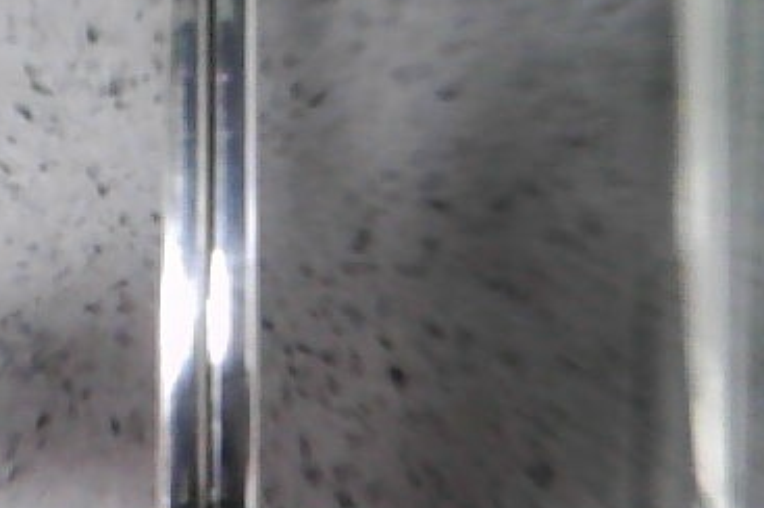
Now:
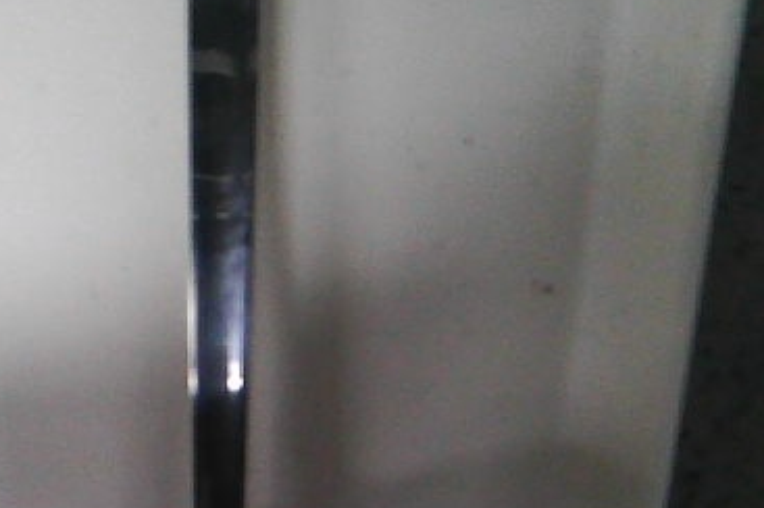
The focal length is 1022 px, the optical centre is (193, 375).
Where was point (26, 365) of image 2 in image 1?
out of view
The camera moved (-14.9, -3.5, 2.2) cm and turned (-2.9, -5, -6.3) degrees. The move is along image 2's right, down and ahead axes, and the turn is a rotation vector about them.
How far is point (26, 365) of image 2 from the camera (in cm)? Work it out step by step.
Same point in image 1: out of view, so can't triangulate
Depth by eye ≈ 12.6 cm
